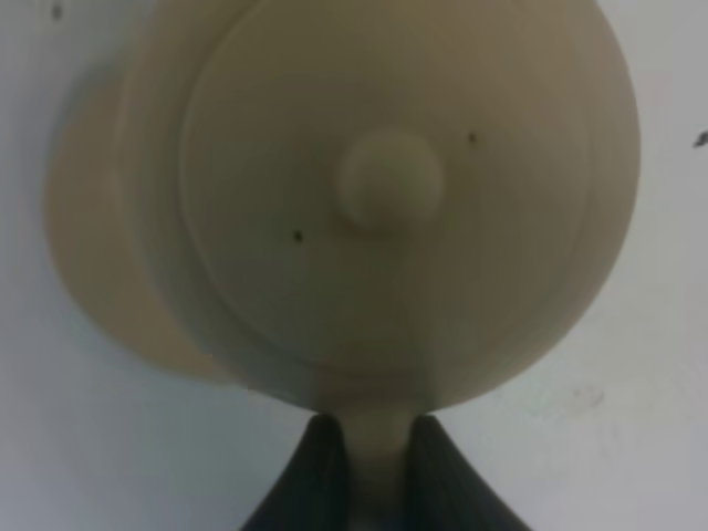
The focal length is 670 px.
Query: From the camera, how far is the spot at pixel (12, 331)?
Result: Around 217 millimeters.
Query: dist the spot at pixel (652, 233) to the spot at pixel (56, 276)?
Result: Around 189 millimeters.
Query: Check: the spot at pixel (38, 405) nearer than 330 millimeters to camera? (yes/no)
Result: Yes.
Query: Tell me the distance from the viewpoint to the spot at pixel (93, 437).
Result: Around 235 millimeters.
